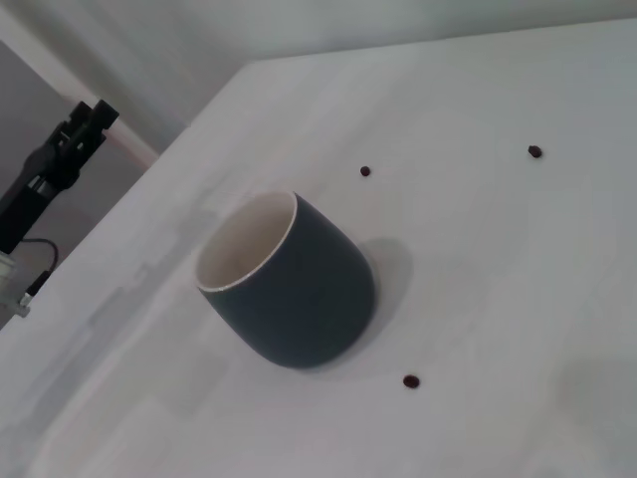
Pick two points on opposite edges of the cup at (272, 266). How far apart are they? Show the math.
True size ~ 11.5 cm
Edges: (225, 219), (351, 345)
Size in pixels = sqrt((351 - 225)**2 + (345 - 219)**2) = 178 px
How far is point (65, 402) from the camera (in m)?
0.539
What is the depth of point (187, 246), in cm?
59.4
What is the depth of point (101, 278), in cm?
66.6
